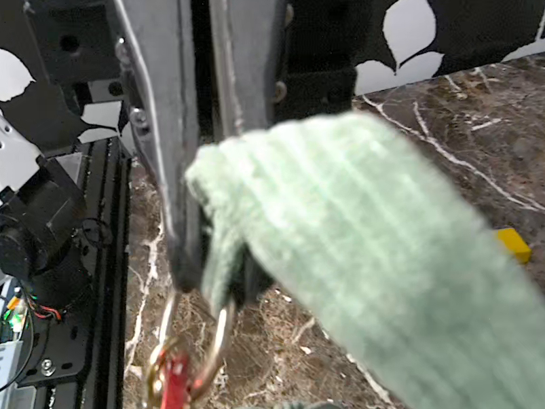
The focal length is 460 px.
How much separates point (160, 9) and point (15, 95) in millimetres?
665

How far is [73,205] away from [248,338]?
0.197m

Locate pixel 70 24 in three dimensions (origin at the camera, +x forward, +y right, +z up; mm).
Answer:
(114, -55, 46)

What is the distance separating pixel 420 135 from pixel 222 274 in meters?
0.596

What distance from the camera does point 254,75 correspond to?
0.085 metres

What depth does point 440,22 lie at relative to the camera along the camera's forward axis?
2.410 feet

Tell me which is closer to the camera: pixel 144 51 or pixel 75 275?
pixel 144 51

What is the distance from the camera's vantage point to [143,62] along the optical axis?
0.084 meters

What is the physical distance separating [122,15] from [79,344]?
15.52 inches

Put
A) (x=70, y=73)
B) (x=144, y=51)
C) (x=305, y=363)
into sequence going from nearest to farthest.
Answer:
(x=144, y=51)
(x=70, y=73)
(x=305, y=363)

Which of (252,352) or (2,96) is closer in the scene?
(252,352)

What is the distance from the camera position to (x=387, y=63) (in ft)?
2.469

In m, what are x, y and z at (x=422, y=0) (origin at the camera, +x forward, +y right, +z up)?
(0.708, 0.199, 0.269)

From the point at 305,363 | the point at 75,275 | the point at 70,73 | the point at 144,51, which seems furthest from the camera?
the point at 75,275

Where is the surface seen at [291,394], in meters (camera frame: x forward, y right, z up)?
(0.386, 0.010, -0.142)

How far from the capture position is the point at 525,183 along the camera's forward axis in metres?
0.552

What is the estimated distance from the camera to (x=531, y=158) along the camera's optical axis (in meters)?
0.582

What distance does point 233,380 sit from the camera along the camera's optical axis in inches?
15.52

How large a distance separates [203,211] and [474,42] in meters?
0.786

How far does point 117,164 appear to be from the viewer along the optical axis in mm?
648

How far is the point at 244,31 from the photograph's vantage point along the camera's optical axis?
0.088m

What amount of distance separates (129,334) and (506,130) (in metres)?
0.491
